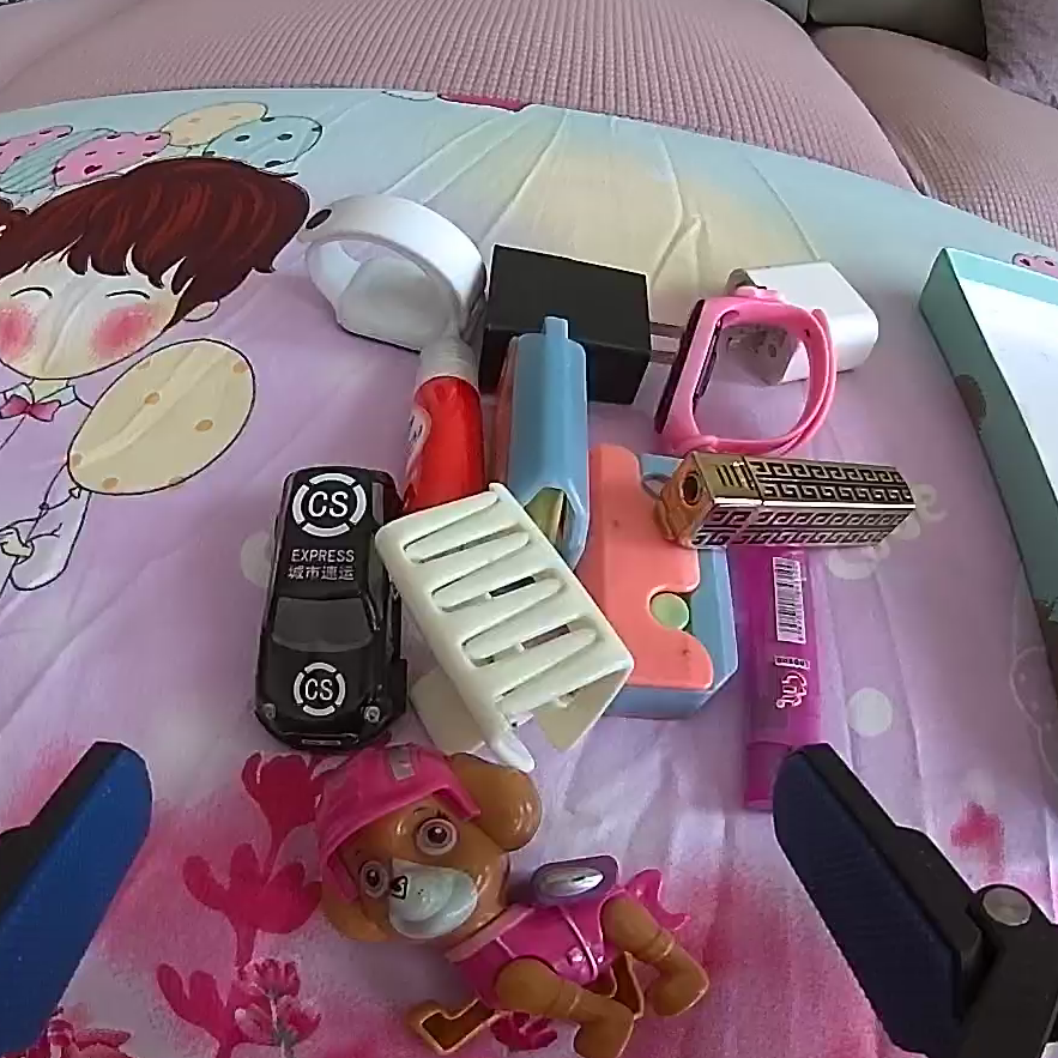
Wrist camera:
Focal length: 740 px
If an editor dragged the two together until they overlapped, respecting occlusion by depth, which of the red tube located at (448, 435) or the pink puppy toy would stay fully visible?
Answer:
the pink puppy toy
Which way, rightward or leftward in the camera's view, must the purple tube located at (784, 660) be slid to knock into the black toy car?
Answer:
leftward
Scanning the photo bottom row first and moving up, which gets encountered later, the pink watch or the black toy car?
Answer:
the pink watch
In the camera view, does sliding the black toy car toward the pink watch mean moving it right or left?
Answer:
right
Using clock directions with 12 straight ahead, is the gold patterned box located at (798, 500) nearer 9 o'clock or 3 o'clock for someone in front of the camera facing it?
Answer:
9 o'clock
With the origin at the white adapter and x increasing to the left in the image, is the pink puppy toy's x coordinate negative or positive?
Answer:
positive
